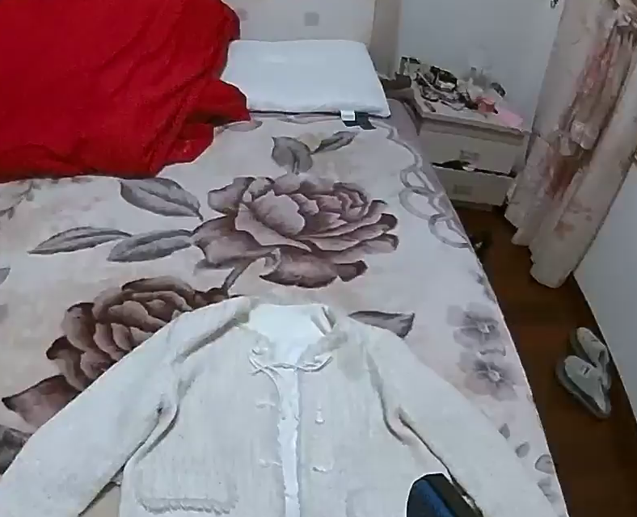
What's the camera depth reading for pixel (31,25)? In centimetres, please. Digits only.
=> 114.8
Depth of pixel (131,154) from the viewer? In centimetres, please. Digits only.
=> 112.5
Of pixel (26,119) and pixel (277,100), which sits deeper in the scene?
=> pixel (277,100)
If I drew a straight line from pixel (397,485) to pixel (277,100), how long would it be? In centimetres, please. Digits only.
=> 112.7
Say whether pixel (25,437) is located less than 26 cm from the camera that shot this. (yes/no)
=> no
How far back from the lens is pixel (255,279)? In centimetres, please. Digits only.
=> 97.3
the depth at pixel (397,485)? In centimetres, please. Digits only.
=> 67.2
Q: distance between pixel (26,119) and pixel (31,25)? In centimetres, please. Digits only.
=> 33.5
